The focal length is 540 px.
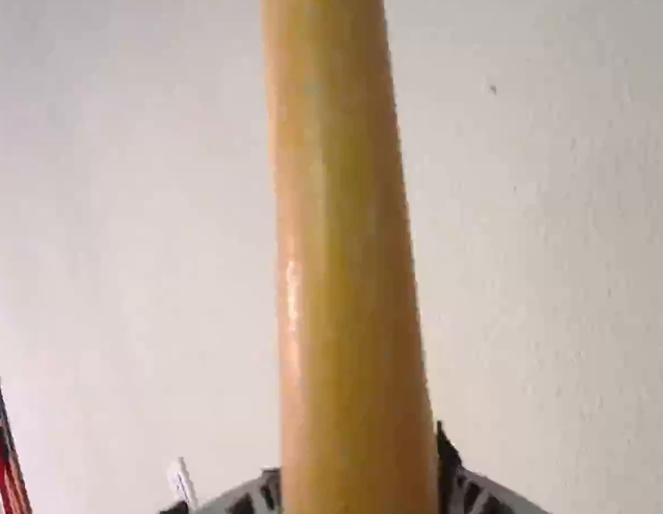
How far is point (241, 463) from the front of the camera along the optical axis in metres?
0.693

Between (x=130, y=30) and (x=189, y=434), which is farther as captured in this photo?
(x=130, y=30)

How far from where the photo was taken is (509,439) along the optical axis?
0.413 m

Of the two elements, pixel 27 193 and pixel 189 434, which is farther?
pixel 27 193

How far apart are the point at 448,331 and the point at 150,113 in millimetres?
588

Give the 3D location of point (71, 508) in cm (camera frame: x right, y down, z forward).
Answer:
(-65.8, 61.4, 126.2)

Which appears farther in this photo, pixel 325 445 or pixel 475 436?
pixel 475 436

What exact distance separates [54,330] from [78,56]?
0.604m

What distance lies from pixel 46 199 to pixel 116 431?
550 mm

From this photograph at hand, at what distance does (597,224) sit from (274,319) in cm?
37.9

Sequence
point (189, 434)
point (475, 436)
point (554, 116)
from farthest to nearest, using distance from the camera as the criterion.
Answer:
point (189, 434) → point (475, 436) → point (554, 116)

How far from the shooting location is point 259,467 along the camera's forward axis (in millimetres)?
664

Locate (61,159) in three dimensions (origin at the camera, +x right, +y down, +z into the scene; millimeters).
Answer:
(-553, -205, 1114)

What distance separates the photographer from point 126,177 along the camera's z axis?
0.893 metres

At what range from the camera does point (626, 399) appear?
0.347 metres

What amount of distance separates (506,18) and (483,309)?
22.6 cm

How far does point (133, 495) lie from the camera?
3.178ft

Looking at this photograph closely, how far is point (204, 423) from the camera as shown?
755 millimetres

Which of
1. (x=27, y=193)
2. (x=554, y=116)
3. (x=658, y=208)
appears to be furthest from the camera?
(x=27, y=193)

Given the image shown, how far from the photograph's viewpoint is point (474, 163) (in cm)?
43.4

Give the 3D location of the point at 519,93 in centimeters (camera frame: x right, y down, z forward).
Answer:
(14.0, -12.6, 40.4)

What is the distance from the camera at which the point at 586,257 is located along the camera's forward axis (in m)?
0.369

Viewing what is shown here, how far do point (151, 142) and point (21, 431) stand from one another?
1214 millimetres
